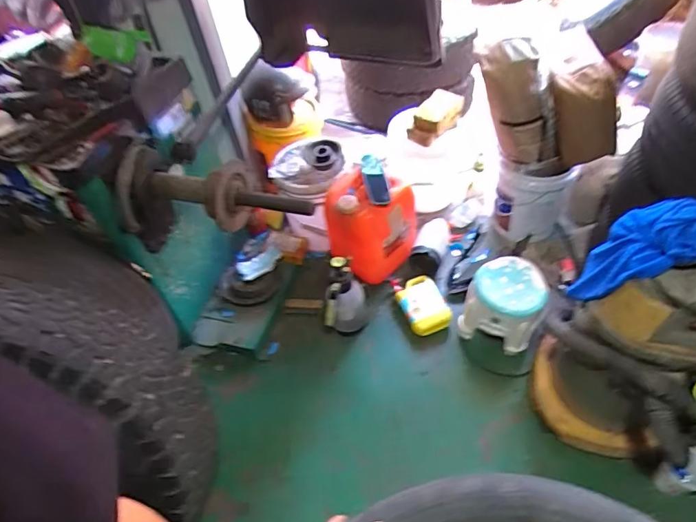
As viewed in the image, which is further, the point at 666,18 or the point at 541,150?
the point at 666,18

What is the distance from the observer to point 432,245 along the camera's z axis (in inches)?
74.17

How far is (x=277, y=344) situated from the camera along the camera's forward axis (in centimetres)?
167.1

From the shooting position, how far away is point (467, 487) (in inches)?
22.21

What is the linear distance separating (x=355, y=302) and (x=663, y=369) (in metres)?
0.90

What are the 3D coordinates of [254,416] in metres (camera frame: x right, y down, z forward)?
(-0.299, 0.504, 1.553)

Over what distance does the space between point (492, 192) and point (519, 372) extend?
80.7cm

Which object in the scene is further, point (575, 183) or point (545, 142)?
point (575, 183)

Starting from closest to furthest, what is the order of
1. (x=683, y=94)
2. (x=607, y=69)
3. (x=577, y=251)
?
(x=683, y=94), (x=607, y=69), (x=577, y=251)

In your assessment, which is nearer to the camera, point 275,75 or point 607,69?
point 607,69

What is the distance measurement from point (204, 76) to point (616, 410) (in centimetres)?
162.4

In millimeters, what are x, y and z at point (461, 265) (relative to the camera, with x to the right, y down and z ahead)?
(440, 18, 1777)

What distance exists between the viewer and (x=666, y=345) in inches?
36.17

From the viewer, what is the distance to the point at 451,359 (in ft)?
5.25

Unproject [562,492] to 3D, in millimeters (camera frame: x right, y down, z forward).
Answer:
(258, 278, 543)

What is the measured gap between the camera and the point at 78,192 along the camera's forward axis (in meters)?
1.13

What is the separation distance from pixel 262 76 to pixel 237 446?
1222 millimetres

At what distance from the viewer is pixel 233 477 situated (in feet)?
4.65

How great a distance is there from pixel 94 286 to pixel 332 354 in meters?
0.77

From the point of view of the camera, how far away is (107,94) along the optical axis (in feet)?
3.75

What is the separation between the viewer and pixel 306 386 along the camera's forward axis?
1610 mm

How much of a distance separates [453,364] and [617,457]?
0.55 meters

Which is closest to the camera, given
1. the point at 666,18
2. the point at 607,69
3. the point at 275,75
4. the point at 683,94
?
the point at 683,94
